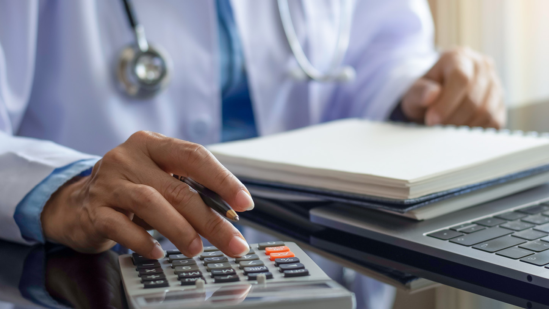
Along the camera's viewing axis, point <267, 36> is 0.89 m out.
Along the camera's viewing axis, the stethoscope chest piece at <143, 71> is 0.77 m out.
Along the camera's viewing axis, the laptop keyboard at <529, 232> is 0.48 m out.
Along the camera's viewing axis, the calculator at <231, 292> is 0.39 m out.
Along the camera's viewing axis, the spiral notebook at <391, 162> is 0.55 m out.
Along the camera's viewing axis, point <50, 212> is 0.54 m out.
